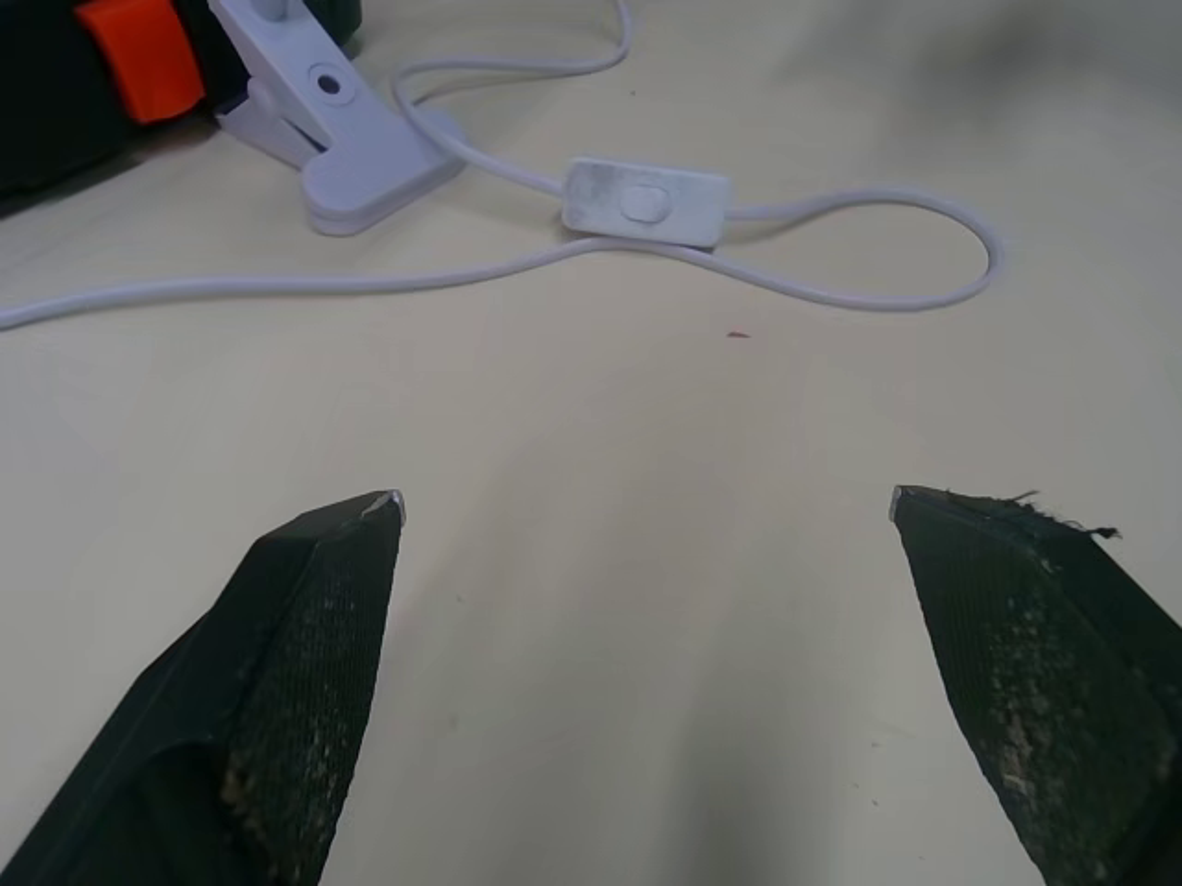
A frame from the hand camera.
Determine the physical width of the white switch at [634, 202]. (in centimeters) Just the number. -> 2.4
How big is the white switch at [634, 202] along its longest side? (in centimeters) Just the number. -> 5.5
